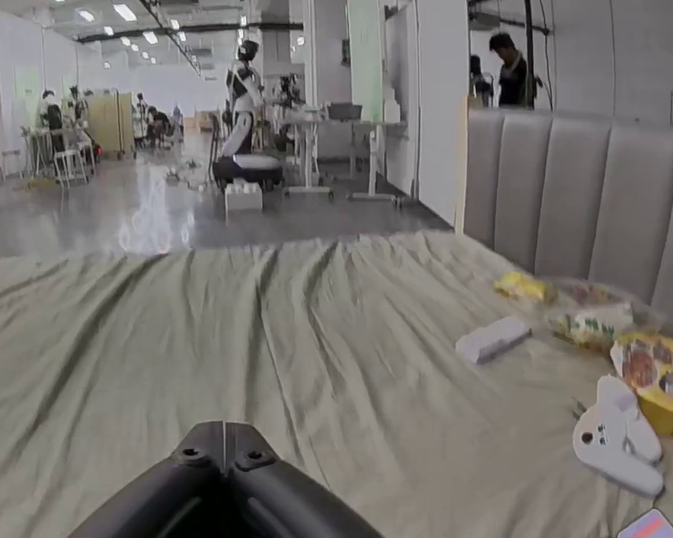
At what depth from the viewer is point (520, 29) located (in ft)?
23.967

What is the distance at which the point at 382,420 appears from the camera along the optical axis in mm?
478

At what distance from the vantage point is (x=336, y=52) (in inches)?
209.75

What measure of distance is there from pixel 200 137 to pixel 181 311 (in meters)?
6.273

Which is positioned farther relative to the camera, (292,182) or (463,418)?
(292,182)

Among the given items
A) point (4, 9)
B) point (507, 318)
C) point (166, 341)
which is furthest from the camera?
point (4, 9)

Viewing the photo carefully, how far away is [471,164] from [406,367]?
2.303 feet

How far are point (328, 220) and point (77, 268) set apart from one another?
99.39 inches

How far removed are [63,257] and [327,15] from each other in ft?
18.253

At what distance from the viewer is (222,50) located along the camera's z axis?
6.182 m

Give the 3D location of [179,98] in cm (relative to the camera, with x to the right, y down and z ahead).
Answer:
(-250.5, -286.1, 622.7)

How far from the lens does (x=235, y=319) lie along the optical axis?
67.4cm

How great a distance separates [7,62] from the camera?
15.459 ft

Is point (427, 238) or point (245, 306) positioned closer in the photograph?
point (245, 306)

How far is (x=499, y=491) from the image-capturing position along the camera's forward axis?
380mm

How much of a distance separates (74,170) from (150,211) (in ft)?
8.340

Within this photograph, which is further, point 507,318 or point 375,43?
point 375,43

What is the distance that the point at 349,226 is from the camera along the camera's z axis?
10.306 ft

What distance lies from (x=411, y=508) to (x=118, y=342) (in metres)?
0.472

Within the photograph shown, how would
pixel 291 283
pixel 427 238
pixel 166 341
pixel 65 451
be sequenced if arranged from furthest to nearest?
pixel 427 238
pixel 291 283
pixel 166 341
pixel 65 451

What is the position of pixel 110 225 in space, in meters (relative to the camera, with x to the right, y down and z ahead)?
(-1.847, -0.356, 3.083)

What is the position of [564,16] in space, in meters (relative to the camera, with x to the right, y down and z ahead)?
(4.465, -4.343, 6.163)

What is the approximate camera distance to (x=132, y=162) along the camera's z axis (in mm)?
5844
